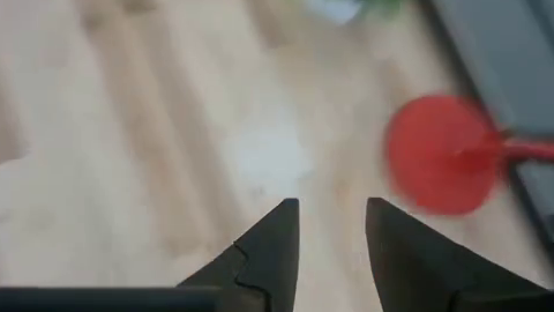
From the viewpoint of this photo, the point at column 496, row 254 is 17.7in away.
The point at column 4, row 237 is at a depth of 13.9in.
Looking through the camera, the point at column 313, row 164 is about 16.8in away.
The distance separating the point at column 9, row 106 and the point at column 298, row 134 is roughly 11.4in.
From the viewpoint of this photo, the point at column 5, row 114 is 14.8in away.
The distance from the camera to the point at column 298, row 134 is 16.9in.
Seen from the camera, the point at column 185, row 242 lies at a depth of 15.1in.
